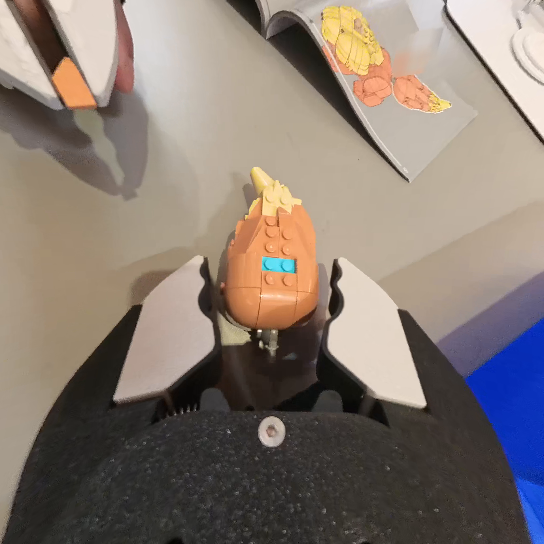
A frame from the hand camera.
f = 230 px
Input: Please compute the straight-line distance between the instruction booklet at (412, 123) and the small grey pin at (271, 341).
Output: Roughly 23.0 cm.
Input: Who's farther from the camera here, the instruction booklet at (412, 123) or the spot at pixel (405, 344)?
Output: I'd go with the instruction booklet at (412, 123).
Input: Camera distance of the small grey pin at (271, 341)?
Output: Approximately 11.1 cm.
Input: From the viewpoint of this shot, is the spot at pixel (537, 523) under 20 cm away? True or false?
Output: True
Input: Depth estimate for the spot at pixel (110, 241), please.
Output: It's roughly 13.8 cm from the lens.
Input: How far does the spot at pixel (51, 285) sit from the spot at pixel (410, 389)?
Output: Just about 17.5 cm.
